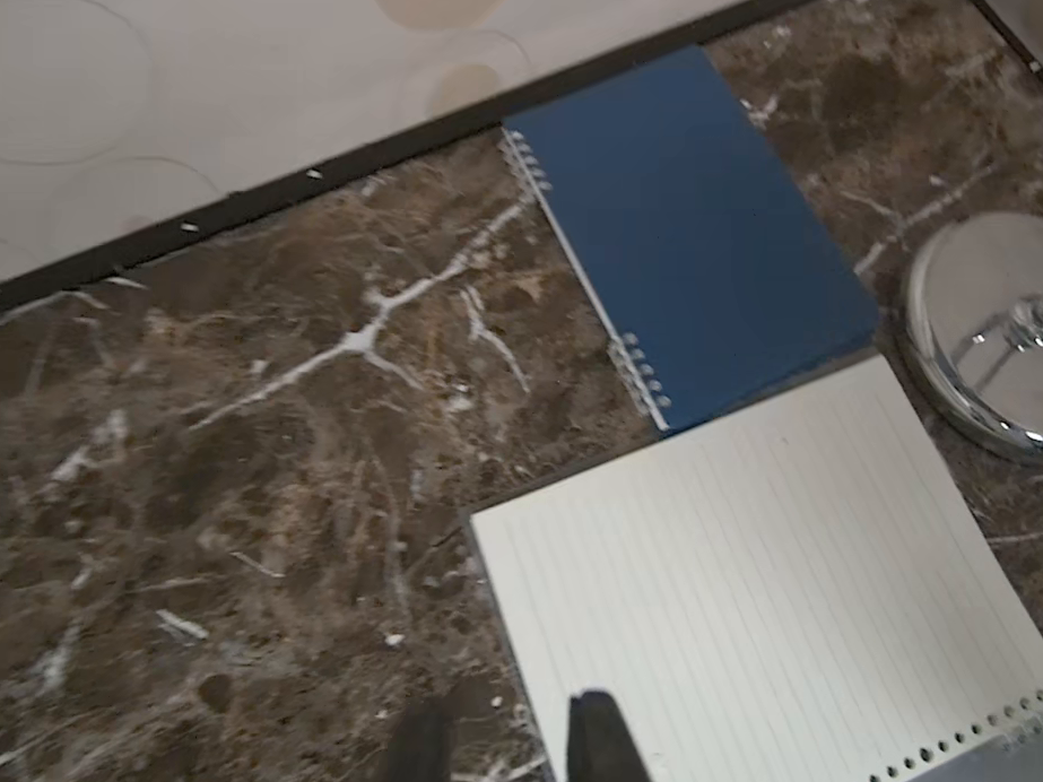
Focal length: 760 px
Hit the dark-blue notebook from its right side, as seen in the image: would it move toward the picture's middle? Yes.
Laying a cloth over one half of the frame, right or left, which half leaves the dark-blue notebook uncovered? Left.
